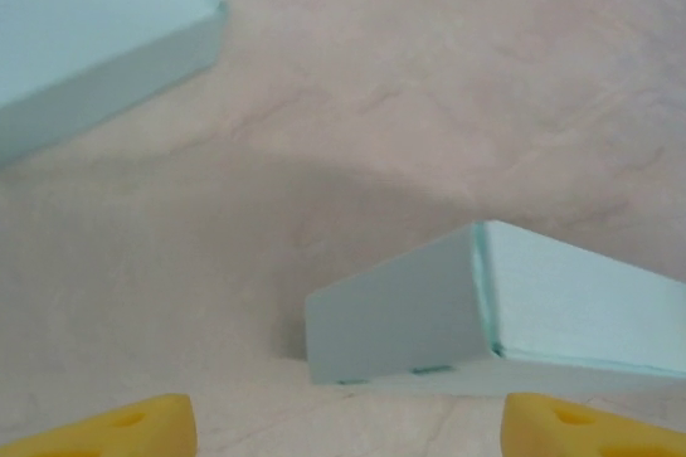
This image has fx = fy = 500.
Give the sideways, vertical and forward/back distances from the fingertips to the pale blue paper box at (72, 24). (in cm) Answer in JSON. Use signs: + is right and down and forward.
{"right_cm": -11.9, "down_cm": -6.1, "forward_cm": 16.4}

